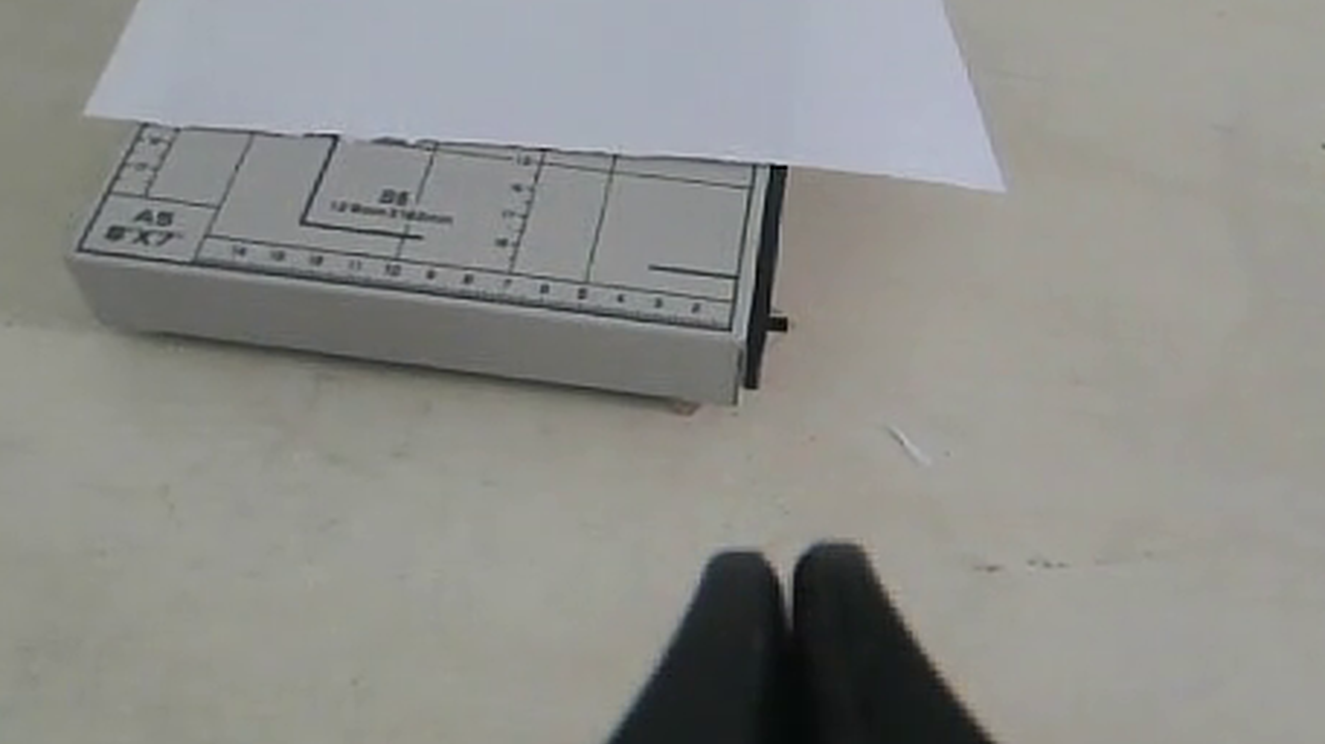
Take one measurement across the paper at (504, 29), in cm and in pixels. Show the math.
Real span ≈ 24.9 cm
Opposite edges: (143, 0), (963, 66)
Span in pixels = √((963 - 143)² + (66 - 0)²) = 823 px
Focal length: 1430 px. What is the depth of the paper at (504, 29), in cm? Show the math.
Depth = focal length · real span / span in pixels = 1430 · 24.9 / 823 = 43.3 cm
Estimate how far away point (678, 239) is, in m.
0.390
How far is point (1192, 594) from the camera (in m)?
0.376
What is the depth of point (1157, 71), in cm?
50.0
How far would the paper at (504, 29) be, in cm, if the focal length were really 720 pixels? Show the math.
Depth = focal length · real span / span in pixels = 720 · 24.9 / 823 = 21.8 cm
